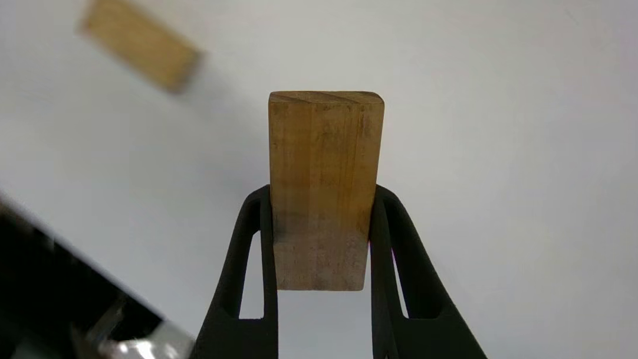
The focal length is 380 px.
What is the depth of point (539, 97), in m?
0.275
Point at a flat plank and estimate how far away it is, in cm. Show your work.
Location: (324, 189)
Edges: (270, 191), (375, 191)
Apparent span = 375 - 270 = 105 px
Physical span ≈ 3.2 cm
Depth = focal length · physical span / apparent span = 380 · 3.2 / 105 = 11.6 cm
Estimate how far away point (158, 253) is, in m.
0.302
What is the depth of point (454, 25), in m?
0.265
